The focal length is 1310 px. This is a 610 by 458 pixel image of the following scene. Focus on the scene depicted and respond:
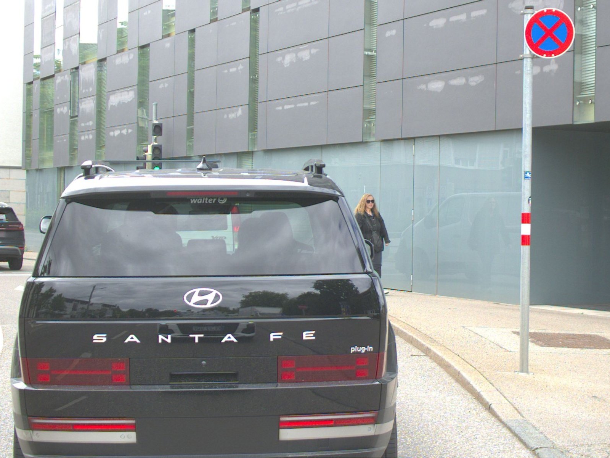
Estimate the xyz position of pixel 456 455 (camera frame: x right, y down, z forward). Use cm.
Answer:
(93, 139, 807)

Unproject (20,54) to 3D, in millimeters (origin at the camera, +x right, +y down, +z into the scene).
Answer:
(-12009, -7339, 55172)

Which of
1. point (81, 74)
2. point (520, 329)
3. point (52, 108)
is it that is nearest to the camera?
point (520, 329)

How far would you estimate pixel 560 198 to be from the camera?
814 inches

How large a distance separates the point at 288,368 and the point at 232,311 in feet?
1.28

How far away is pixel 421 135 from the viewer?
2342 centimetres

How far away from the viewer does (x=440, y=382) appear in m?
11.3

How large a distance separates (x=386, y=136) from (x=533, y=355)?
1228 centimetres

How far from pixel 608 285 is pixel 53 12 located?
3040 cm

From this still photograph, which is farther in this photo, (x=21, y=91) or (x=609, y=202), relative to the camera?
(x=21, y=91)

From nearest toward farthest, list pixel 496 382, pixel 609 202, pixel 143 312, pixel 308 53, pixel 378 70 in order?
pixel 143 312
pixel 496 382
pixel 609 202
pixel 378 70
pixel 308 53

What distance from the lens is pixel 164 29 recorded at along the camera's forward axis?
3606cm

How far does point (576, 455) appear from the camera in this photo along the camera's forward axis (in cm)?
795

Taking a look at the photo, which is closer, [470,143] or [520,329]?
[520,329]

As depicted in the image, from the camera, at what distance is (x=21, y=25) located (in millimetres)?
55179

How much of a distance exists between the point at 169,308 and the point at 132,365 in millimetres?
301

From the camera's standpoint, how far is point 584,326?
16.5 meters

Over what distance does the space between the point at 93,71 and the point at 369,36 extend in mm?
19004

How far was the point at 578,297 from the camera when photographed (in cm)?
2084

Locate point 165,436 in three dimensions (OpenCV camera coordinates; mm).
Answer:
(-618, 913, 5790)

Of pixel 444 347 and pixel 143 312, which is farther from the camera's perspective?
pixel 444 347

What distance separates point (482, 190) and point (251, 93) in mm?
9939

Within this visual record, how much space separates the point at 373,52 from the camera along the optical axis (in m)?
25.0
